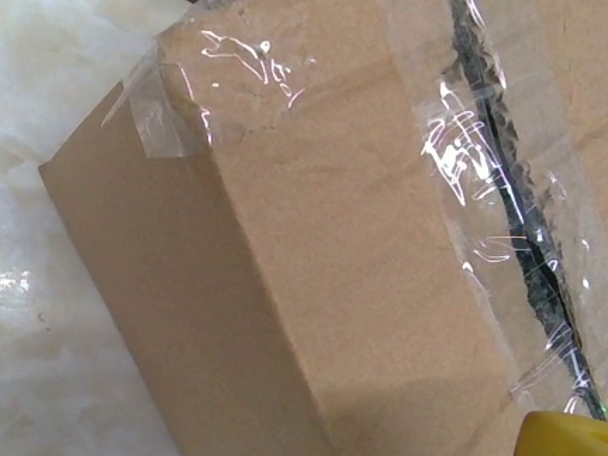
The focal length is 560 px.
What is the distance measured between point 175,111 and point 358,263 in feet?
0.143

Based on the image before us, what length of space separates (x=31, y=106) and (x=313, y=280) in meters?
0.181

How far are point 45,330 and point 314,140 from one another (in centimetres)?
17.2

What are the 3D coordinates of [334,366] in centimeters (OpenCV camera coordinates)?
(0.5, 2.5, 10.1)

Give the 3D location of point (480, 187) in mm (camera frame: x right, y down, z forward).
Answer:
(38, -9, 127)

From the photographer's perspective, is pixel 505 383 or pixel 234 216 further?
pixel 505 383

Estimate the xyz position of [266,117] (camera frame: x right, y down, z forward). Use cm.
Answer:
(-0.7, -1.9, 9.6)

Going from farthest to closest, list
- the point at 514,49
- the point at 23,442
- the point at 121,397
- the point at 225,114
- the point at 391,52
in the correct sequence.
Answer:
the point at 121,397
the point at 23,442
the point at 514,49
the point at 391,52
the point at 225,114

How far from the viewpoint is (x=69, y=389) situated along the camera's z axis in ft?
0.737

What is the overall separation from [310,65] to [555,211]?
0.075 metres

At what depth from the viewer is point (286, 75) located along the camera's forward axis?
3.88 inches

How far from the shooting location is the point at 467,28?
126 millimetres

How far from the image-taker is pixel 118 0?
248 millimetres

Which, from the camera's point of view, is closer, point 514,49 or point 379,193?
point 379,193

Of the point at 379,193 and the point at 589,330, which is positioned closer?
the point at 379,193

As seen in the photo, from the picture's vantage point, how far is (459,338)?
4.75 inches

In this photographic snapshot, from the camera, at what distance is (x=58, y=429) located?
0.221m

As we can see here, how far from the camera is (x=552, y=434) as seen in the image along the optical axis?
0.293 ft

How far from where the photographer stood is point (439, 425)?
11.6 centimetres

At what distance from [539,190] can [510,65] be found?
0.098 ft

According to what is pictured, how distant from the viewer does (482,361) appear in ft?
0.408

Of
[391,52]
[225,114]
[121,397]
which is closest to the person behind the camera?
[225,114]

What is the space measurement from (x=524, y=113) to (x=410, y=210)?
0.043m
